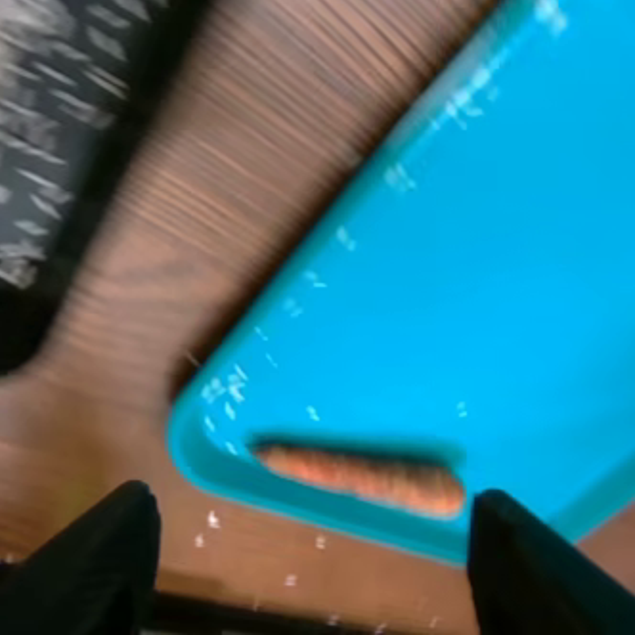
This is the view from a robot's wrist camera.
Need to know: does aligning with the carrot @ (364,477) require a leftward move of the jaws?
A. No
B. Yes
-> A
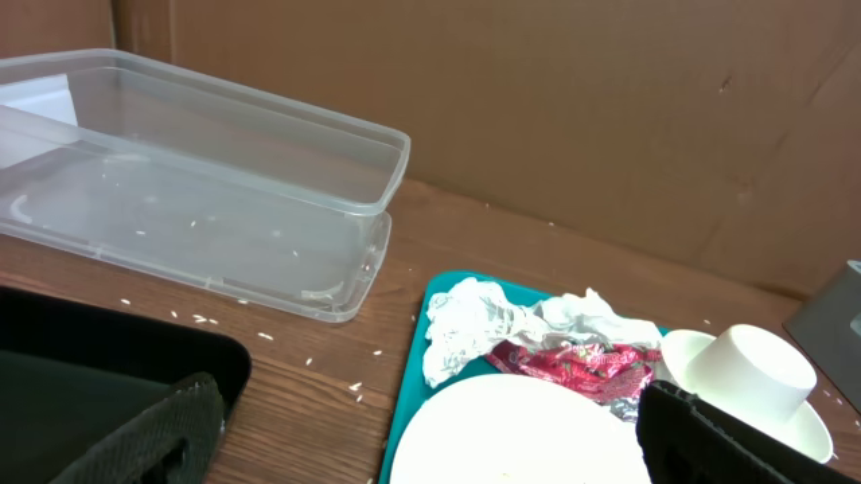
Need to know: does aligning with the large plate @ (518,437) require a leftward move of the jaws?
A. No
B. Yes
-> A
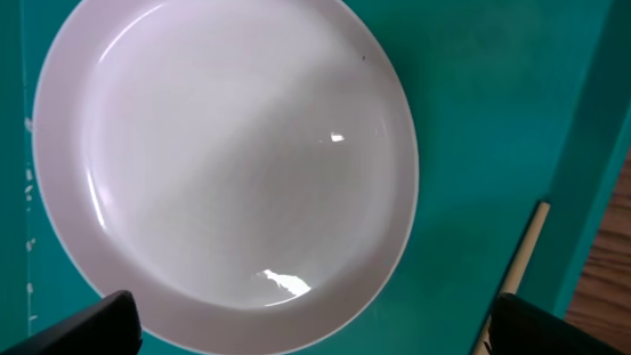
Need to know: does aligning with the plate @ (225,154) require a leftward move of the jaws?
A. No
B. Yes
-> B
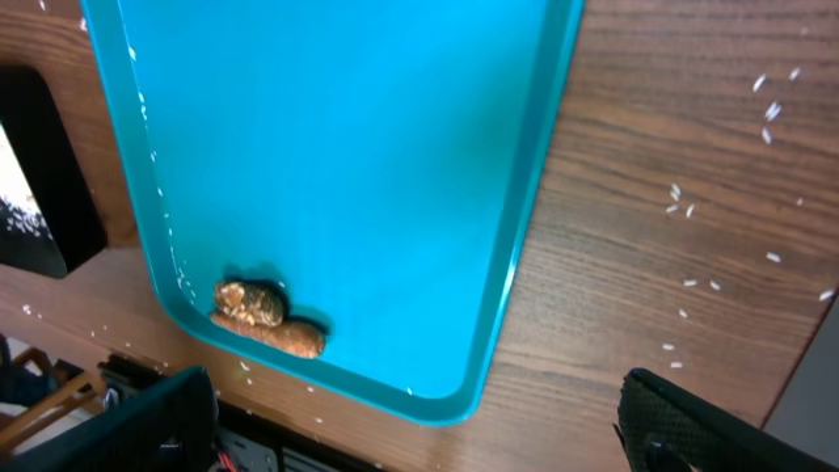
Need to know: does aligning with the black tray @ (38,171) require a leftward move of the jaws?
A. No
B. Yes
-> B
